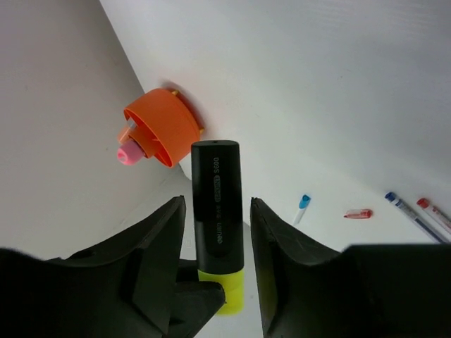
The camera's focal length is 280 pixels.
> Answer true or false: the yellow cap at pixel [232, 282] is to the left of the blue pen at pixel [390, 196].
True.
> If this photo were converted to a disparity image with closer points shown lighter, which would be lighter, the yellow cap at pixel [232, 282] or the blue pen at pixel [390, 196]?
The yellow cap.
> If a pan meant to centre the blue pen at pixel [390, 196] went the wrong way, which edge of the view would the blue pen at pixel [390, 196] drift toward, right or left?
Right.
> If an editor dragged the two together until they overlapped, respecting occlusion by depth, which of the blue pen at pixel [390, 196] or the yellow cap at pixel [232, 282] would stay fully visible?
The yellow cap.
